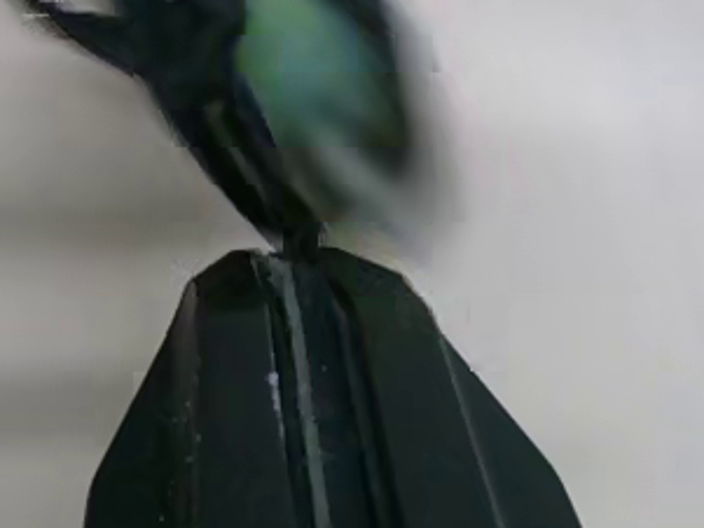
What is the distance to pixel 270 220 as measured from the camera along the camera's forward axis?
0.105 metres

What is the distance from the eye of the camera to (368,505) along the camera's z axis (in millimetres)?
65

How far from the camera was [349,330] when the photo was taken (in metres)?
0.077

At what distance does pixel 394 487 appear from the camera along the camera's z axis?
2.53 inches

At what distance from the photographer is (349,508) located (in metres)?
0.064

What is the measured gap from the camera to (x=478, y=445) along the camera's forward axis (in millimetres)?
70

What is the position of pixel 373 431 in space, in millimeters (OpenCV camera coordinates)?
(1, 12, 68)

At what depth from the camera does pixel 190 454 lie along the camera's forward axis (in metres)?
0.065

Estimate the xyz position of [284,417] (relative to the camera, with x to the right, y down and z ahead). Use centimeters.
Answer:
(-0.5, 1.1, 6.9)

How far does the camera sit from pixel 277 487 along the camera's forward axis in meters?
0.064

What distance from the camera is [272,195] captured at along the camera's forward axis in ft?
0.341

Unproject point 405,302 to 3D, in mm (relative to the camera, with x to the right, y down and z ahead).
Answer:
(4, 3, 80)
